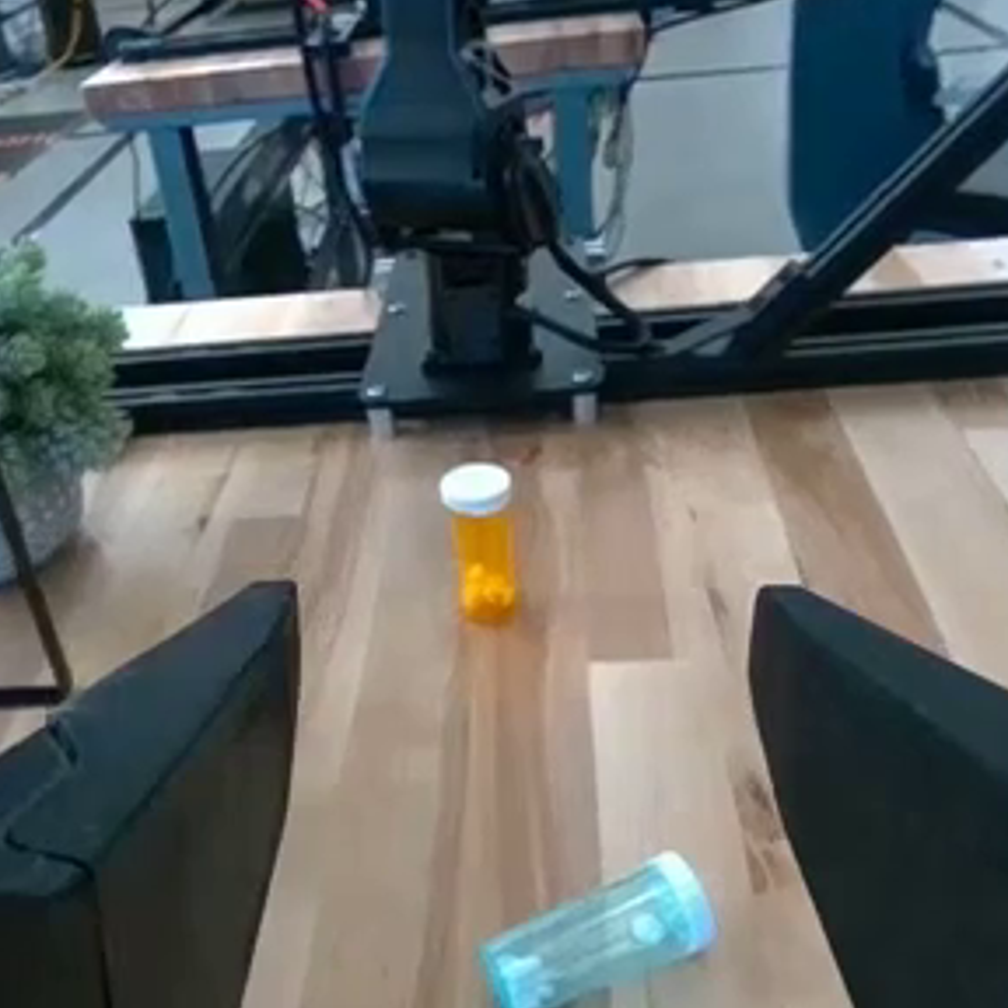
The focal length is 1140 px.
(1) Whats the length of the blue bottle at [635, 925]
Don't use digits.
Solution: six centimetres
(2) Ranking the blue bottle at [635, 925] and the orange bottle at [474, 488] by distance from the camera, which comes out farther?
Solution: the orange bottle
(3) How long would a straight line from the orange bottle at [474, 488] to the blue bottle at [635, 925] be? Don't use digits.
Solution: seventeen centimetres
